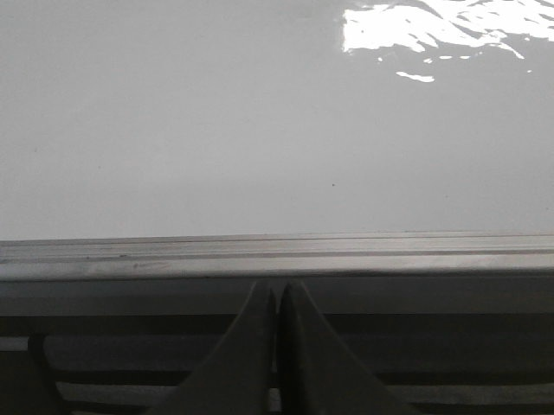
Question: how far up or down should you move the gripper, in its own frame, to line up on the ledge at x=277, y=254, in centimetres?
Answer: down 3 cm

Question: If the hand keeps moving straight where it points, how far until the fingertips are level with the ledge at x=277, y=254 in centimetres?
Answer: 9 cm

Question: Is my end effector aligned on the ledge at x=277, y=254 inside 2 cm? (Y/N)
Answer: N

